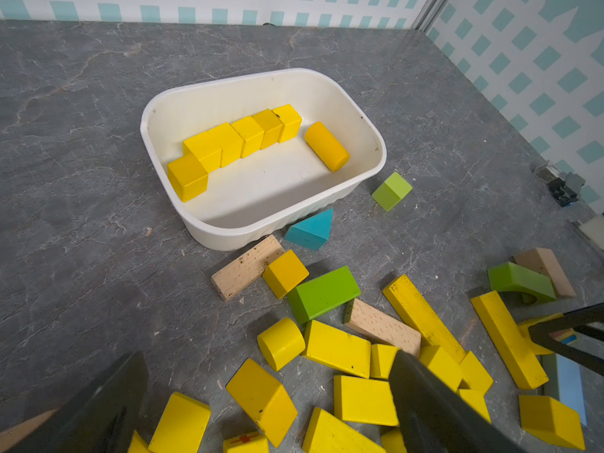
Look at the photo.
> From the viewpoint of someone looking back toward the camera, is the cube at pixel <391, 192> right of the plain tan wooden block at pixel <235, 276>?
no
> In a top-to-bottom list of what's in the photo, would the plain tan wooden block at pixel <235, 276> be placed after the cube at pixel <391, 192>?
yes
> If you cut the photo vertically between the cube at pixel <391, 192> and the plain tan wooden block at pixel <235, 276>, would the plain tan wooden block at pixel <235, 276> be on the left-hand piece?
yes
